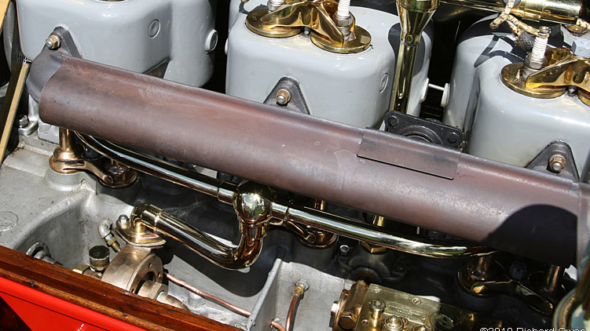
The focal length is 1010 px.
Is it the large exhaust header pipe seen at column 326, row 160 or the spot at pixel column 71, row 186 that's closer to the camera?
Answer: The large exhaust header pipe seen at column 326, row 160
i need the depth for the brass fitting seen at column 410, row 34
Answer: Roughly 1.3m
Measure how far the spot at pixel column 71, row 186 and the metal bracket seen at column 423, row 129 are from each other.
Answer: Roughly 0.6m
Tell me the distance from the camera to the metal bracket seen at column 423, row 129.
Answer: Roughly 1.3m
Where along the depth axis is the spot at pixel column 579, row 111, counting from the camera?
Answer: Roughly 1.2m
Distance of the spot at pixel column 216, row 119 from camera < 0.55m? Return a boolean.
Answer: False
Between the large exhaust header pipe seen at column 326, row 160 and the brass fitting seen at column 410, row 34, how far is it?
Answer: Roughly 0.2m
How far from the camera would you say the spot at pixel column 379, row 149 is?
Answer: Roughly 1.2m
